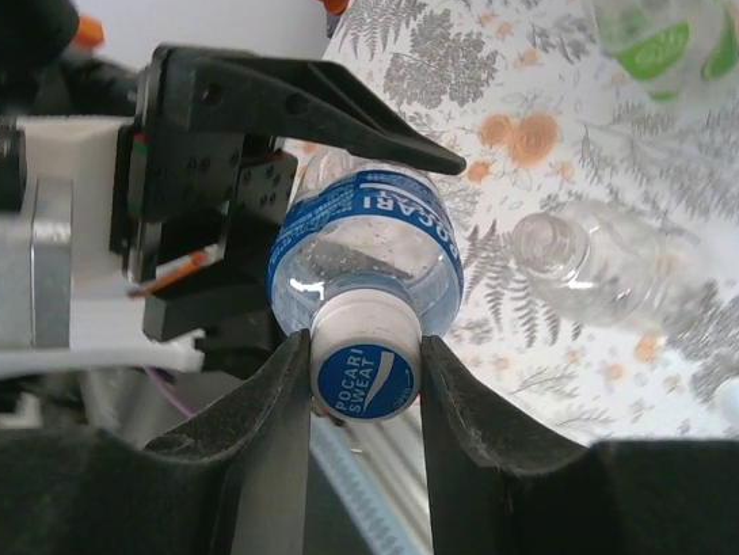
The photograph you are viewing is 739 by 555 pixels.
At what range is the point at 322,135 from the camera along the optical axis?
0.656 ft

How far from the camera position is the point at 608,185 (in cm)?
39.2

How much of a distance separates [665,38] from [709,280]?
15.0cm

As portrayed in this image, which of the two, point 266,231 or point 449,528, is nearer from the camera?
point 449,528

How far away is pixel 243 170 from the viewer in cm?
22.6

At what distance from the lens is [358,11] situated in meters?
0.661

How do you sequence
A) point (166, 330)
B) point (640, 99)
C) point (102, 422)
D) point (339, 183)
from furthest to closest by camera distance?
1. point (102, 422)
2. point (640, 99)
3. point (166, 330)
4. point (339, 183)

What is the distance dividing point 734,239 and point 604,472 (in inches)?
14.31

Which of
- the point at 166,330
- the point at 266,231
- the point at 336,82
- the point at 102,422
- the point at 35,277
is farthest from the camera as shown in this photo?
the point at 102,422

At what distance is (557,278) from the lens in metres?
0.259

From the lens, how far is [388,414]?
137 millimetres

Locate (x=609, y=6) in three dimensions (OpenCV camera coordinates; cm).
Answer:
(12.9, -14.6, 28.3)

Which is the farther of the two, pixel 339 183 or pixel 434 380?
pixel 339 183

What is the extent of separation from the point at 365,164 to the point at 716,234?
254 millimetres

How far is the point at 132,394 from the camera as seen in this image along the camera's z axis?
94.8 cm

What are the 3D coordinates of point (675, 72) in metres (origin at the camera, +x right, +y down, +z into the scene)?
(0.185, -0.124, 0.317)

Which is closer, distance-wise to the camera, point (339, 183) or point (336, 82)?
point (339, 183)

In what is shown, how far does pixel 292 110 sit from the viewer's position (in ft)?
0.629

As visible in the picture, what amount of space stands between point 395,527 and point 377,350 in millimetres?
410

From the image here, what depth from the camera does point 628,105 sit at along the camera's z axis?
0.391m

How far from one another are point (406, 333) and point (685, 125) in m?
0.327

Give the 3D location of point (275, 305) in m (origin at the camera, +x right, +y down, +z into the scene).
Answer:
(-0.030, 0.009, 0.173)

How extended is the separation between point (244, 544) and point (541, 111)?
0.448m
